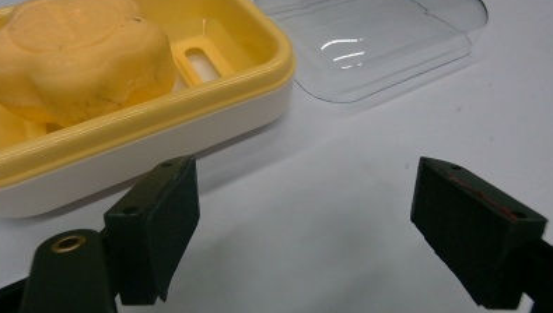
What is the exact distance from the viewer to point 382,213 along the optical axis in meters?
0.12

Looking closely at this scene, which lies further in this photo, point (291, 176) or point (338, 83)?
point (338, 83)

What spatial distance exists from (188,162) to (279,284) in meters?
0.05

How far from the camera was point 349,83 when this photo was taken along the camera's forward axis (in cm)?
16.9

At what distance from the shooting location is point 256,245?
11.2 cm

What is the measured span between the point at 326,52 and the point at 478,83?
0.09 metres

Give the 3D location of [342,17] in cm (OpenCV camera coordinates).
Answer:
(4.6, -9.7, 21.1)

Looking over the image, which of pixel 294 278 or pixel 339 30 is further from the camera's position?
pixel 339 30

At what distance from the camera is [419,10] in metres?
0.22

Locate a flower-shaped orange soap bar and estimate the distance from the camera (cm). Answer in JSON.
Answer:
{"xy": [73, 53], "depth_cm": 10.0}

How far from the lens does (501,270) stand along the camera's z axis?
65mm

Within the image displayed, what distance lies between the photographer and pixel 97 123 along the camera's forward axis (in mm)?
95

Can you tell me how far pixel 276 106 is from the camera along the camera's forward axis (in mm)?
130

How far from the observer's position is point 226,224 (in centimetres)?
11.6

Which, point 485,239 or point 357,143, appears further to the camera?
point 357,143

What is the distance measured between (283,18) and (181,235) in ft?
0.56

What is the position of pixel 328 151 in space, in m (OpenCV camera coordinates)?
(0.024, -0.002, 0.140)

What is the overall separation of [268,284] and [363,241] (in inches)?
1.55
